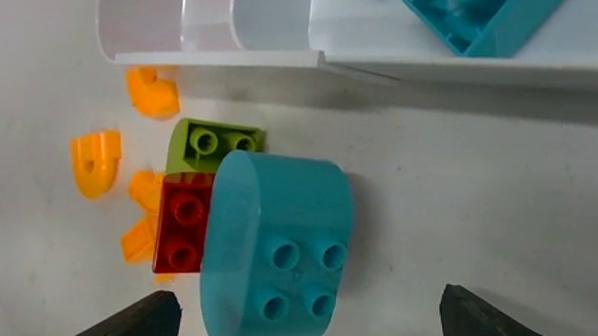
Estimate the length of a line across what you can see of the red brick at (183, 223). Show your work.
True span ≈ 1.6 cm
Edges: (157, 220), (206, 226)
Span in pixels = √((206 − 157)² + (226 − 220)²) = 49 px
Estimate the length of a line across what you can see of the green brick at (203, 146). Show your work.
True span ≈ 3.8 cm
Edges: (168, 146), (264, 146)
Span in pixels = 264 − 168 = 96 px
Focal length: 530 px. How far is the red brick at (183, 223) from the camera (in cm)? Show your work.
Distance = focal length × true span / span in pixels = 530 × 1.6 / 49 = 17.3 cm
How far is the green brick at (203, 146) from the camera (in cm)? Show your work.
Distance = focal length × true span / span in pixels = 530 × 3.8 / 96 = 21.0 cm
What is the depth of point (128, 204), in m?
0.304
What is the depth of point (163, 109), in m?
0.264
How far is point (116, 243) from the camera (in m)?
0.317
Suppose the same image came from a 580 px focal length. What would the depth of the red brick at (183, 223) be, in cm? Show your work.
Distance = focal length × true span / span in pixels = 580 × 1.6 / 49 = 18.9 cm
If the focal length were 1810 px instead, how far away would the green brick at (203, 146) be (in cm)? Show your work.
Distance = focal length × true span / span in pixels = 1810 × 3.8 / 96 = 71.6 cm
